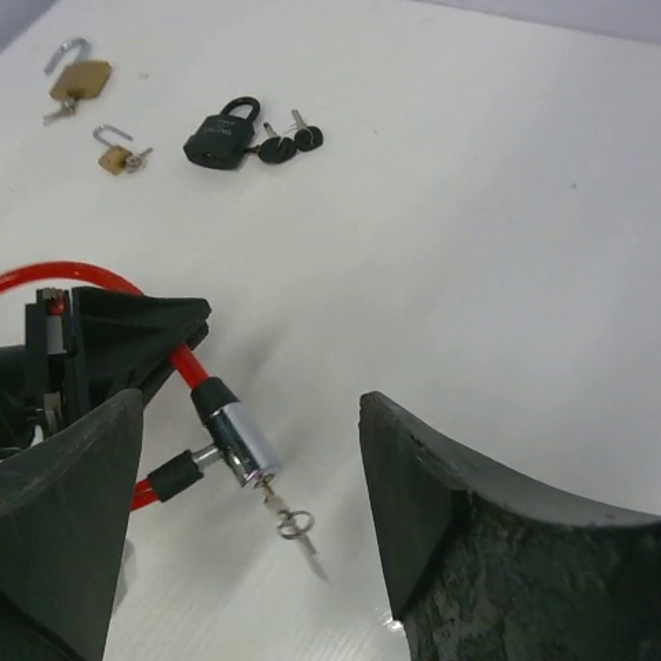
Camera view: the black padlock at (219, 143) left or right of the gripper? I'd say left.
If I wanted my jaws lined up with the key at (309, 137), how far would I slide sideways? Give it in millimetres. Looks like 50 mm to the right.
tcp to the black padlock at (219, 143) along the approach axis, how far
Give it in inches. Looks like 15.0 in.
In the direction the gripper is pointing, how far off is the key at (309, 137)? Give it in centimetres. That'd be 38.0 cm.
